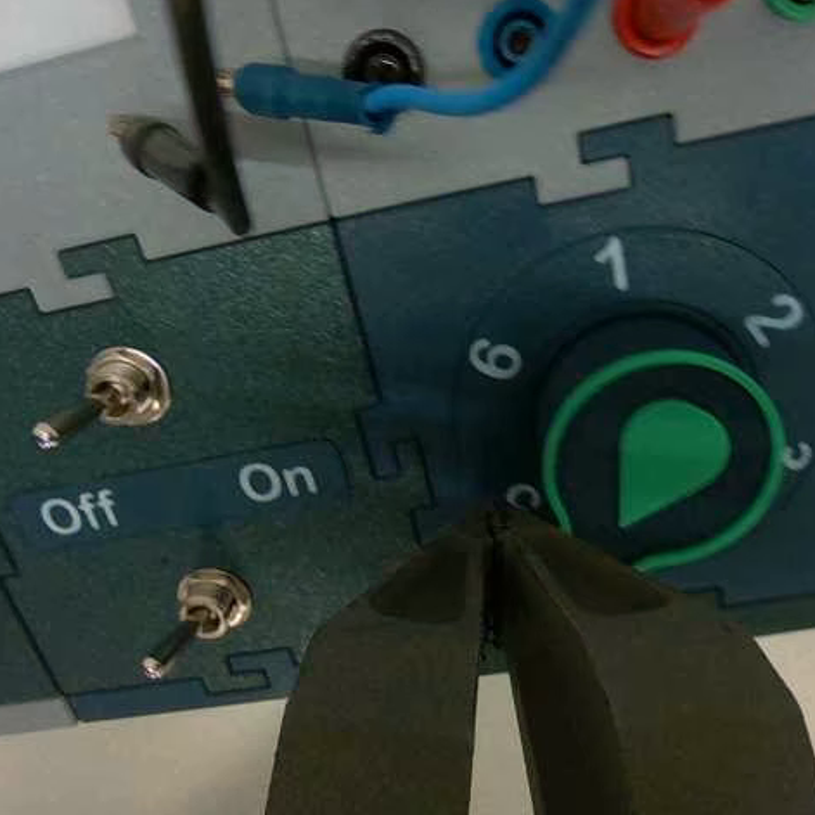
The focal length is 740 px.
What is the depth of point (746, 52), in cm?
11.9
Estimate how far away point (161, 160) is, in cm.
12.2
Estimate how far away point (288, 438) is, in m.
0.150
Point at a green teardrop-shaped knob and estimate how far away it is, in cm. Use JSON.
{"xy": [668, 466], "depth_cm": 12.6}
